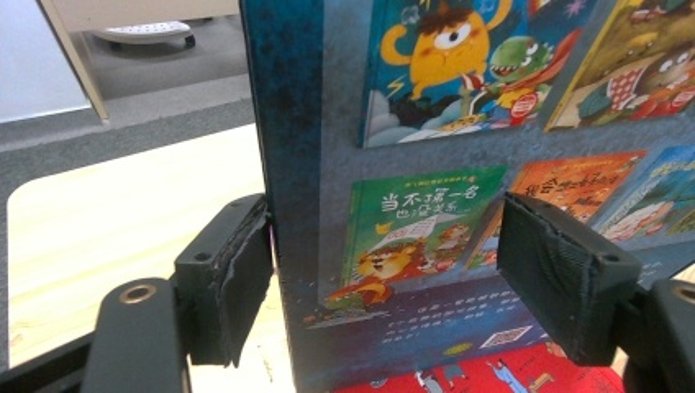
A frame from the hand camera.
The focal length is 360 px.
distance between the surface at (x=179, y=110) and the surface at (x=45, y=144): 17.8 in.
the surface at (x=45, y=144) to the book at pixel (x=426, y=203) depth separation: 44.0 in.
the surface at (x=418, y=35) ↔ the book at pixel (x=426, y=203) distance: 1.8 in.
measured distance the surface at (x=404, y=87) to the surface at (x=408, y=241): 2.1 in.
farther one between the surface at (x=109, y=372) and the surface at (x=404, y=87): The surface at (x=404, y=87).
nearest to cam (the surface at (x=638, y=82)|the surface at (x=408, y=241)): The surface at (x=638, y=82).
depth of the surface at (x=179, y=110): 55.9 in.
